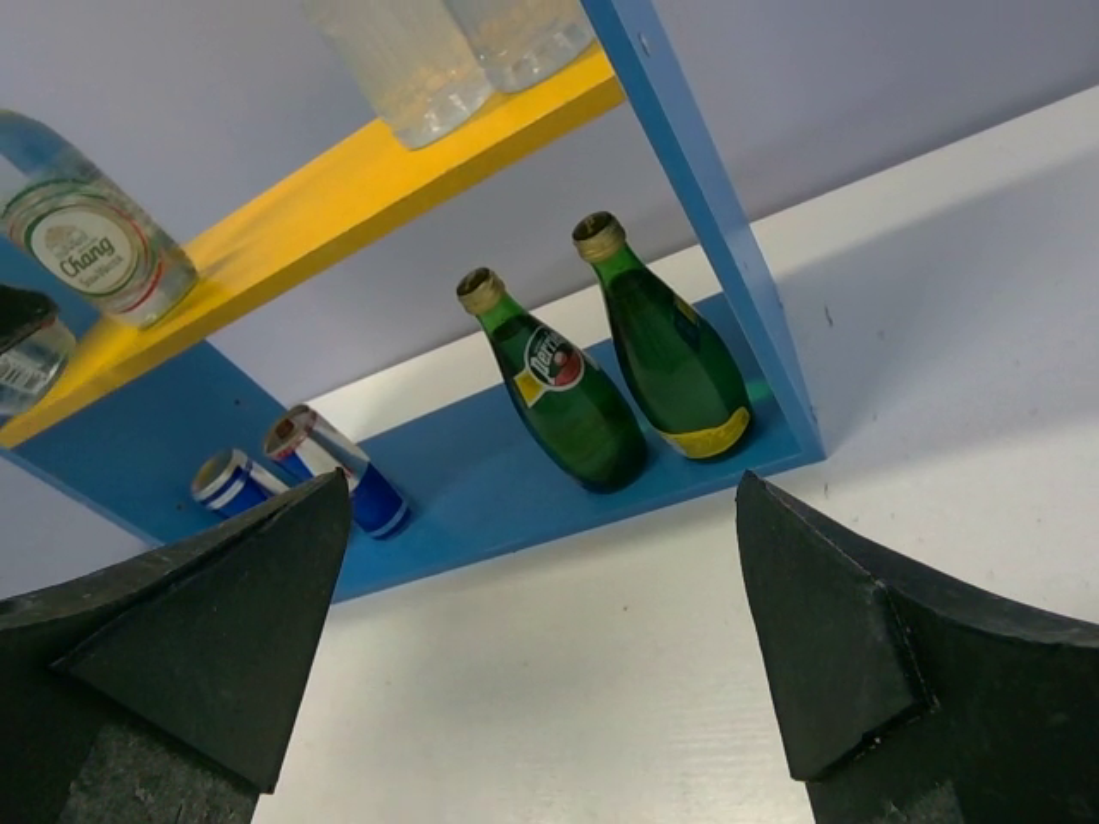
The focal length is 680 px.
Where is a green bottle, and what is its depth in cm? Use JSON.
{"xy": [574, 411], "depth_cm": 44.8}
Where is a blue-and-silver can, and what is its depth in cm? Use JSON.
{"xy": [303, 442], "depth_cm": 52.7}
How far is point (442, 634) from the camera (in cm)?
50.7
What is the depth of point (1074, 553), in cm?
32.4
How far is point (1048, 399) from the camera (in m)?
0.38
